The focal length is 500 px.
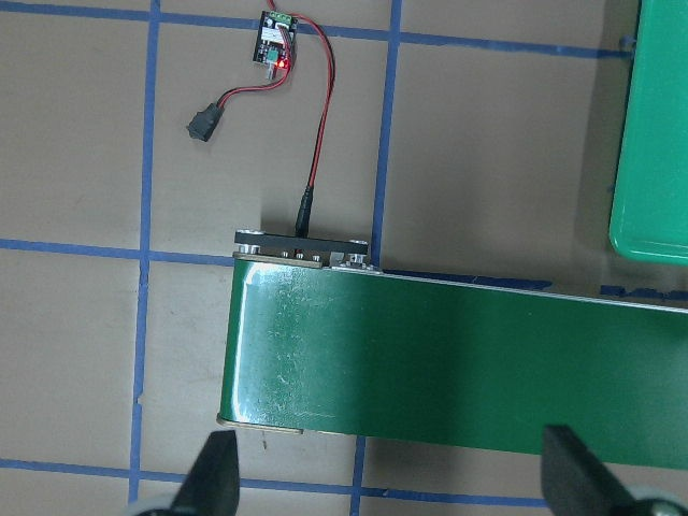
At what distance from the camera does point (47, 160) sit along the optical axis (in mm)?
510

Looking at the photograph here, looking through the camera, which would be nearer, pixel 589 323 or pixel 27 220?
pixel 589 323

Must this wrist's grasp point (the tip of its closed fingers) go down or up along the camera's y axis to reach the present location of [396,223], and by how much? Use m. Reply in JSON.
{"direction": "up", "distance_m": 0.096}

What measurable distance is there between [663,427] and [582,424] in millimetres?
78

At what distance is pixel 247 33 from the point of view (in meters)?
0.499

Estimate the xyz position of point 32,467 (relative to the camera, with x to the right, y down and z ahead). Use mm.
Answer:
(-341, 225, 538)

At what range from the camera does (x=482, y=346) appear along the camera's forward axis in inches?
17.78

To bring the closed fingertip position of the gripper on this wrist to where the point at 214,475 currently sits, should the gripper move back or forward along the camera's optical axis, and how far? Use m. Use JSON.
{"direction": "back", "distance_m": 0.038}

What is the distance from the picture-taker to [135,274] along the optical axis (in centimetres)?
52.0

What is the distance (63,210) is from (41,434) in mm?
244

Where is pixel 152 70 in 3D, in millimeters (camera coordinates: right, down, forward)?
(-196, -191, 502)

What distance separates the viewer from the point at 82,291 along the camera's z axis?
0.521 meters

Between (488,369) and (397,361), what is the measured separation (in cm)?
8.3

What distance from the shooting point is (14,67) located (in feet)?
1.644

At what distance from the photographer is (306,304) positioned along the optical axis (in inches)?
17.64

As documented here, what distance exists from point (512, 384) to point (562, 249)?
0.519 ft

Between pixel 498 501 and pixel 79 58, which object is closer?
pixel 79 58

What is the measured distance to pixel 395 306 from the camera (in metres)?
0.449

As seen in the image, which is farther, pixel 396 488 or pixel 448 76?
pixel 396 488

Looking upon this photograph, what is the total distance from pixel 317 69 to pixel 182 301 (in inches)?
10.89

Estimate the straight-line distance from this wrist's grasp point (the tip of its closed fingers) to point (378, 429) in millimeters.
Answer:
312

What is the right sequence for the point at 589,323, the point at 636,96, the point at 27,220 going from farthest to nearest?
the point at 27,220 > the point at 636,96 > the point at 589,323

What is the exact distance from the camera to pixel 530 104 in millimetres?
506

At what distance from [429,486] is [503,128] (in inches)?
15.27

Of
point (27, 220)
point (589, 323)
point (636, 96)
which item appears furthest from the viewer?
point (27, 220)

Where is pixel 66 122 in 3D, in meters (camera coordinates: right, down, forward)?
(-0.286, -0.141, 0.506)

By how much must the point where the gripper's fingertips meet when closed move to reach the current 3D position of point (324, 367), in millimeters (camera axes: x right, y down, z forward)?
(-33, 40, 292)
